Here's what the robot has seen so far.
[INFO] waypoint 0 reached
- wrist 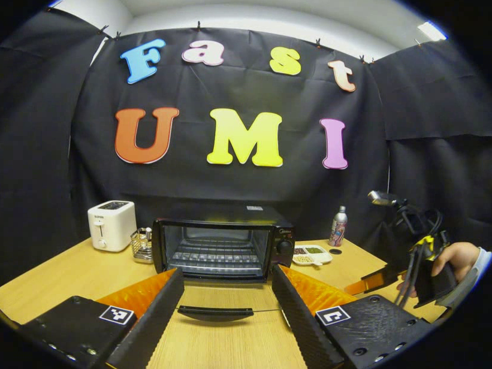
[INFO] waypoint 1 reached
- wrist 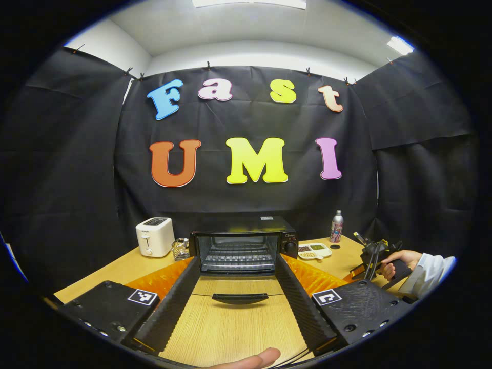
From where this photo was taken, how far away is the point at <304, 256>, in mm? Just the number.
535
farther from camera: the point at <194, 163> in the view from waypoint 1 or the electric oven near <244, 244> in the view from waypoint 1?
point at <194, 163> in the view from waypoint 1
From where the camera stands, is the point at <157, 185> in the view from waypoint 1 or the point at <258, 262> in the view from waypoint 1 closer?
point at <258, 262> in the view from waypoint 1
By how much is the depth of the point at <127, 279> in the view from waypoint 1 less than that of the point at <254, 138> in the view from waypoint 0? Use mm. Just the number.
482
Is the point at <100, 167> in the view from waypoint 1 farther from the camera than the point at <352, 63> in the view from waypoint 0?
No
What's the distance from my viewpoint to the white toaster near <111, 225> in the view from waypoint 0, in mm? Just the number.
449
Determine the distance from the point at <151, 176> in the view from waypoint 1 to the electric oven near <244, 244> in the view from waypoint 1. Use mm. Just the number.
628
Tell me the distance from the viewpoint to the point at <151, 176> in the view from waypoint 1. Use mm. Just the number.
782
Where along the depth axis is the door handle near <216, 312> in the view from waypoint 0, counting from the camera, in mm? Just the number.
237
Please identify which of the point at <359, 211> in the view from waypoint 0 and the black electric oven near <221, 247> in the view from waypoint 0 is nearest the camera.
black electric oven near <221, 247> in the view from waypoint 0
